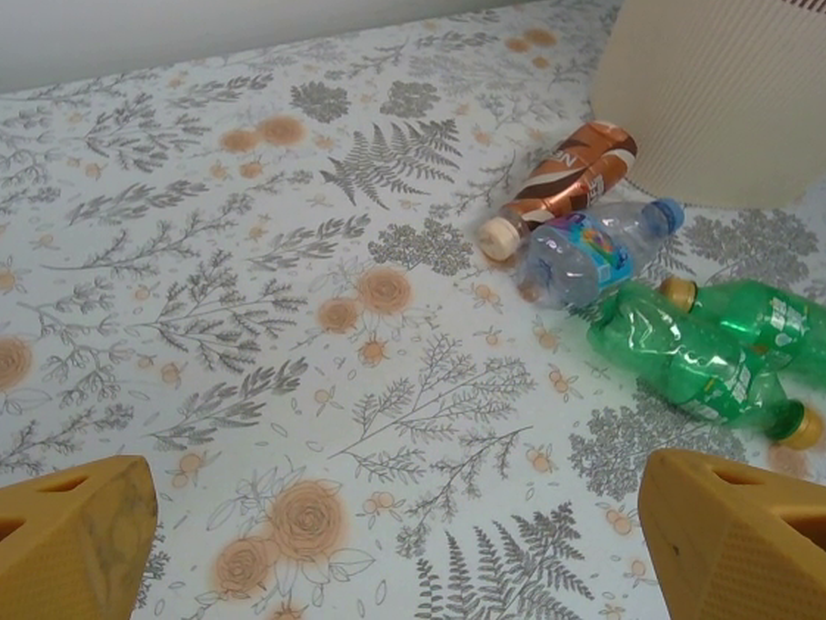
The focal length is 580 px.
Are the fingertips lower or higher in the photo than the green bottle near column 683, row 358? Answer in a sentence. In the photo, the fingertips appear lower than the green bottle near column 683, row 358.
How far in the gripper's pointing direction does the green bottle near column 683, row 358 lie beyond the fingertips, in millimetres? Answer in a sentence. Looking down the gripper's axis, the fingertips are behind the green bottle near column 683, row 358 by 250 millimetres.
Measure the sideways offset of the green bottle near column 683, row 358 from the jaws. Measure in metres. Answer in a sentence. In the left-right direction, the green bottle near column 683, row 358 is displaced from the claw by 0.192 metres right.
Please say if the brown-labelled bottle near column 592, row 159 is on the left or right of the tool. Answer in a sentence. In the photo, the brown-labelled bottle near column 592, row 159 is found to the right of the gripper.
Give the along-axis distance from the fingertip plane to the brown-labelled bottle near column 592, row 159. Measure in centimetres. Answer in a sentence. Along the gripper's pointing direction, the brown-labelled bottle near column 592, row 159 lies ahead of the fingertips by 40.4 centimetres.
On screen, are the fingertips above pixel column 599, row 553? Yes.
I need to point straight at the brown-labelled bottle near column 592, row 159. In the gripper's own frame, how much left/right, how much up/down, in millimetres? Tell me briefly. It's 166 millimetres right and 54 millimetres down.
